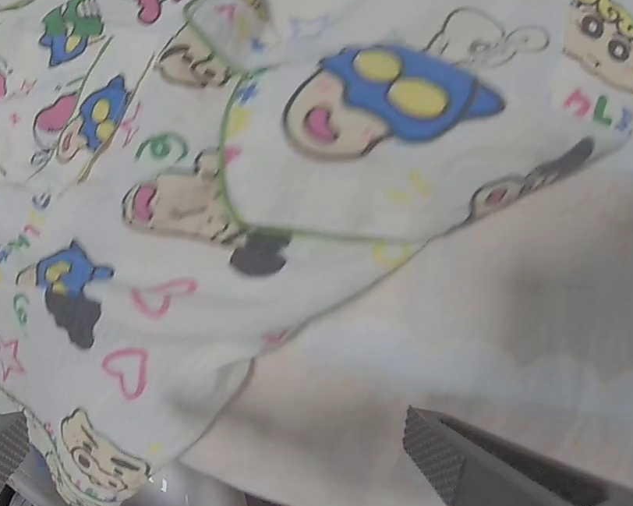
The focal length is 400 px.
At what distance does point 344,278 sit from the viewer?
0.132 metres

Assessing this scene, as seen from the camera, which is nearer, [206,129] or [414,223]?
[414,223]

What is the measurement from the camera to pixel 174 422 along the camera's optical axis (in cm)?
13.5

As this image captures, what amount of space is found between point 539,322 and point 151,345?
131mm

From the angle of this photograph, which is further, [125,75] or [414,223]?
[125,75]

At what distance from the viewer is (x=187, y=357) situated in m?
0.131

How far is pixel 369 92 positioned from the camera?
111mm

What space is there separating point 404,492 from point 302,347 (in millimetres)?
60

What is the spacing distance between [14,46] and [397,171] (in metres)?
0.260

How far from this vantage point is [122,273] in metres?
0.142

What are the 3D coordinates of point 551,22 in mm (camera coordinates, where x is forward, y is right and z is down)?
(145, 102, -90)

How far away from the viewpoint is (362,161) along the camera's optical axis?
115 millimetres

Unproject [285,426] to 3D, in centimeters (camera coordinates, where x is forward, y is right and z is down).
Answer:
(13.2, -0.8, 5.9)

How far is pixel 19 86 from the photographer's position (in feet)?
0.615

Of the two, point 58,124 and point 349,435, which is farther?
point 58,124

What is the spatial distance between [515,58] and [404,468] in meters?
0.151

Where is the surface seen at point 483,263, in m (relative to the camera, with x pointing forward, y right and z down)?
(0.133, 0.055, 0.004)

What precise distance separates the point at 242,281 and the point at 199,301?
0.018 m

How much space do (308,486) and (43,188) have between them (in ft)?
0.573

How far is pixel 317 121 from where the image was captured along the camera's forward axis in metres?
0.113

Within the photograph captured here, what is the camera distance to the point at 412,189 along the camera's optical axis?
11.9 cm
